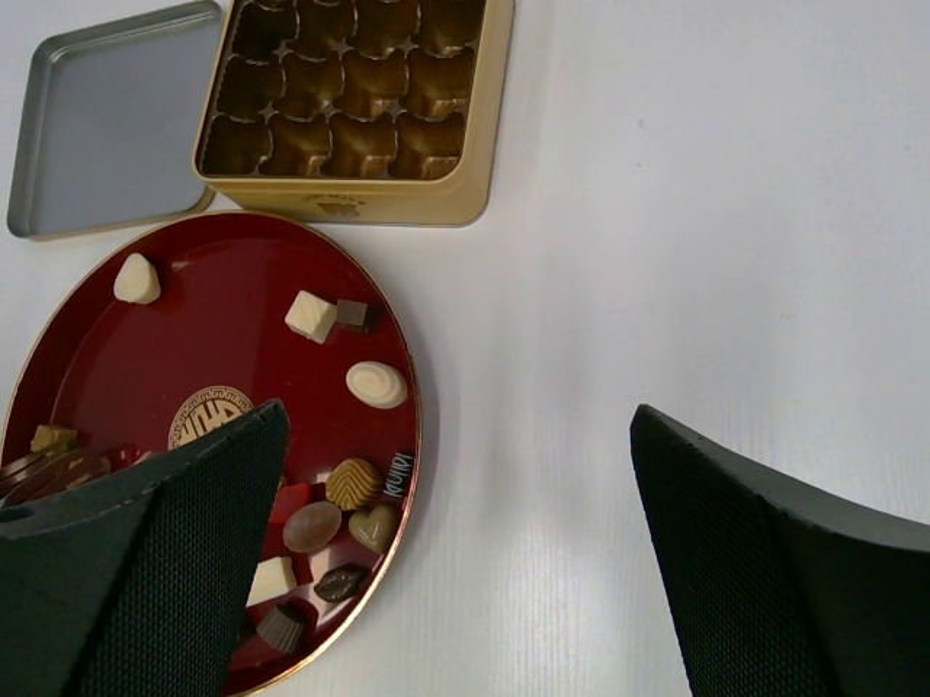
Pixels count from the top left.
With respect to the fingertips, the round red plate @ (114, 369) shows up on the left side of the frame.
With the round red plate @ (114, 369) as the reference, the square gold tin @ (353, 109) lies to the right in the picture.
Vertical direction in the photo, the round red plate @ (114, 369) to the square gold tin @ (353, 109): up.
